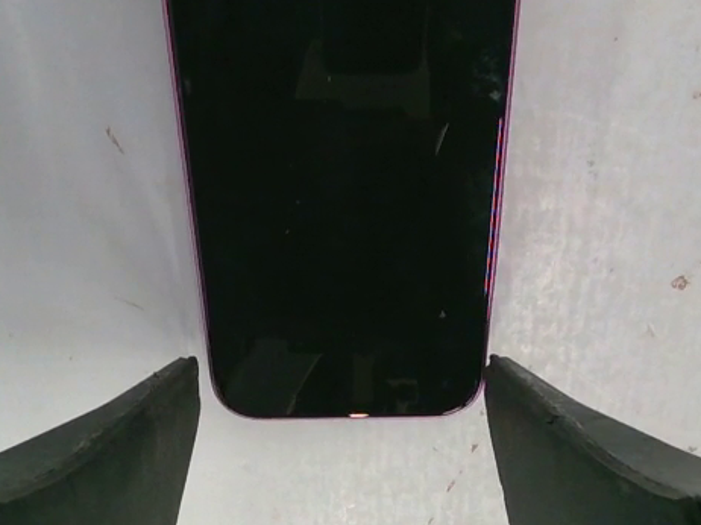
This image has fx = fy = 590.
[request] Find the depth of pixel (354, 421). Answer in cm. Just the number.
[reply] 16.6
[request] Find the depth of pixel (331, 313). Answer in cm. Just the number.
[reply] 14.9
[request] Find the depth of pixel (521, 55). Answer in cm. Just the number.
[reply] 13.2
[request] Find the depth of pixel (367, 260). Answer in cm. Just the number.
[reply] 14.4
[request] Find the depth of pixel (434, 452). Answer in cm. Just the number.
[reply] 17.0
